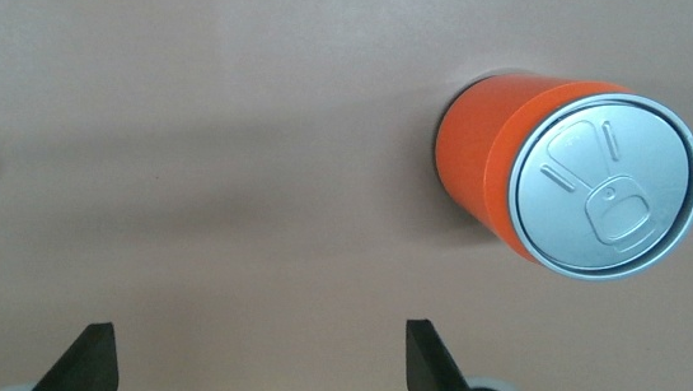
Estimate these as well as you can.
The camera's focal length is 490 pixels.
gripper advance to level with the grey lid:
25.4 centimetres
the grey lid left/right of gripper:
right
